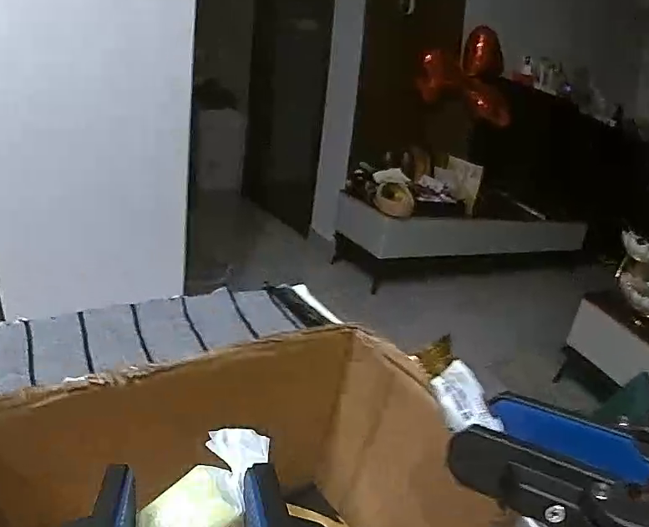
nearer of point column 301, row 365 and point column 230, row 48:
point column 301, row 365
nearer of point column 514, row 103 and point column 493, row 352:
point column 493, row 352
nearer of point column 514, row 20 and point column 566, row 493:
point column 566, row 493
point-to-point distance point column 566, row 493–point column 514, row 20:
3.31 m
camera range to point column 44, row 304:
1.26 m
